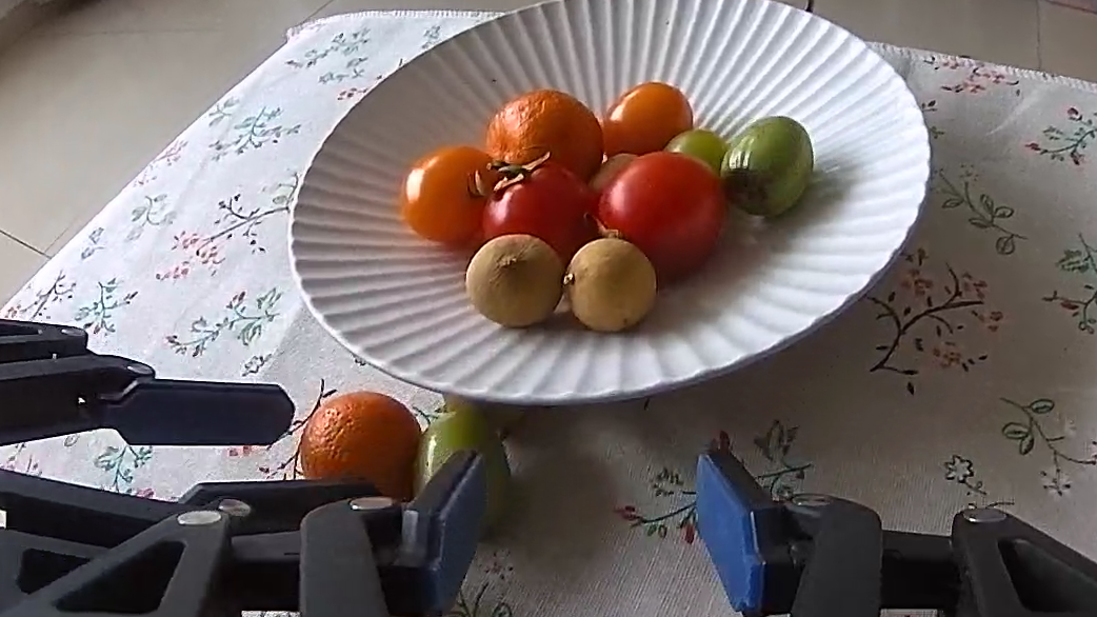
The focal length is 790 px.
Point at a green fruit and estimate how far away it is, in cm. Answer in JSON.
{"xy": [765, 166], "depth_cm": 22.8}
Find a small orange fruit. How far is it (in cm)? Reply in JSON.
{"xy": [538, 123], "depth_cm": 25.0}
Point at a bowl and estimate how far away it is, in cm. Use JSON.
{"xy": [742, 57], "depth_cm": 28.9}
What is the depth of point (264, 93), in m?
0.406
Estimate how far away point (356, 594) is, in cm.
7.3
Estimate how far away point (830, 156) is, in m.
0.244
